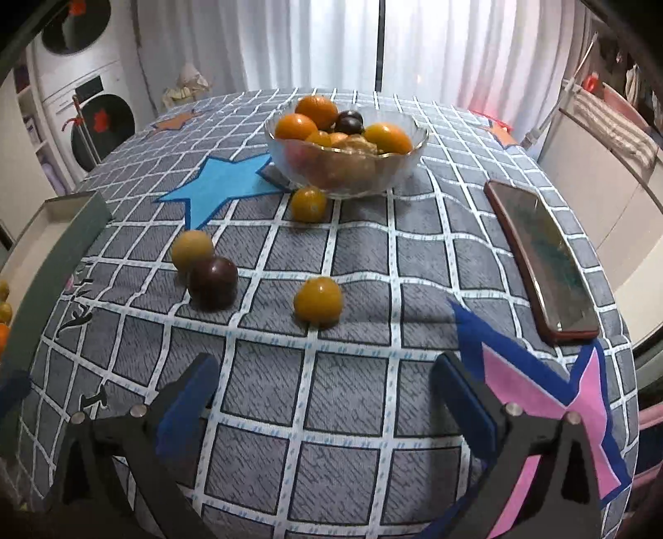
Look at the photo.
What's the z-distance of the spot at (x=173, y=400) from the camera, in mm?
Approximately 66 mm.
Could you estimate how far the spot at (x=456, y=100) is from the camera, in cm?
It's roughly 105.4 cm from the lens.
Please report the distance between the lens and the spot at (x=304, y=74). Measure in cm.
Around 107.0 cm.
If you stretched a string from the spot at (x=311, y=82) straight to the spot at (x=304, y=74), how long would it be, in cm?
Straight line: 6.3 cm.
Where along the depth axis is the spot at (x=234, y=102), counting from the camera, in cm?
38.3 cm.
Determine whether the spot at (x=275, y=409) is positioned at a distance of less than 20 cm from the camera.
yes
